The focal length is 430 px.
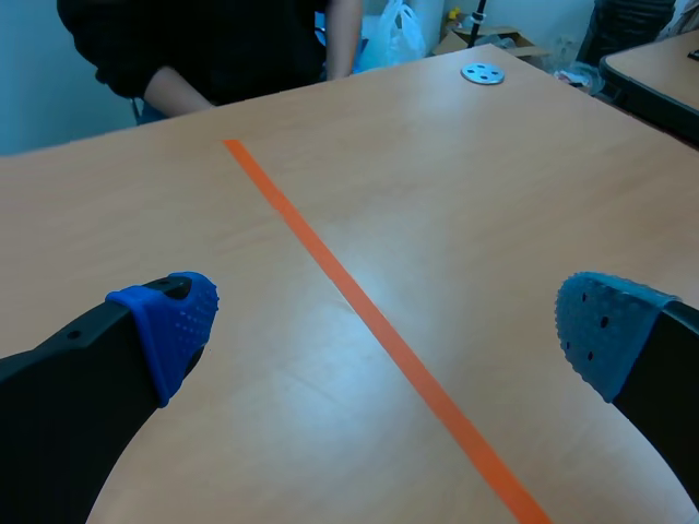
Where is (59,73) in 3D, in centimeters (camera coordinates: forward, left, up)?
(83.6, 57.8, 38.9)

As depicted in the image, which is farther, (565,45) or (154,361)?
(565,45)

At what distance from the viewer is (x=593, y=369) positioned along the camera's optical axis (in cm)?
9.7

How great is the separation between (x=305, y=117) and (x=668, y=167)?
52.4cm

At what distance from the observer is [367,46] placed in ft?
6.656

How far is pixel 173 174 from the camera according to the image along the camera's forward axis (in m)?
0.519

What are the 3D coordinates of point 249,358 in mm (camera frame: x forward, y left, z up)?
(364, 88, -74)

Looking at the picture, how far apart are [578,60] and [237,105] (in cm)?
230.7

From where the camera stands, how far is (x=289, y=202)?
19.61 inches

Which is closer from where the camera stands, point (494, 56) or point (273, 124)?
point (273, 124)

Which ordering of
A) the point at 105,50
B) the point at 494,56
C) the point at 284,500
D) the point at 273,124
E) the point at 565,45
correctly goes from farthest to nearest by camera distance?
1. the point at 565,45
2. the point at 494,56
3. the point at 105,50
4. the point at 273,124
5. the point at 284,500

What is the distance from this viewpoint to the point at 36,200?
47.4 centimetres

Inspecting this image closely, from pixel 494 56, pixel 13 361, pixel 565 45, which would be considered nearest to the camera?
pixel 13 361

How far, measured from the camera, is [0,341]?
360mm

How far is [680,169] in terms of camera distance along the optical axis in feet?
1.967

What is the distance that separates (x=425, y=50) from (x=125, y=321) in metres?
2.480

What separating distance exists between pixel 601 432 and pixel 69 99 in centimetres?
105.5

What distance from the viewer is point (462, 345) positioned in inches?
15.16

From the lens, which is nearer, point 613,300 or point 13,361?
point 13,361

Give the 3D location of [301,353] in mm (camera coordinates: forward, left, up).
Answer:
(370, 44, -71)

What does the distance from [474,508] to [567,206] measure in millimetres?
381

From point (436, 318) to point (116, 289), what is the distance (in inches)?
11.97

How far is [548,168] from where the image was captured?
0.578 metres
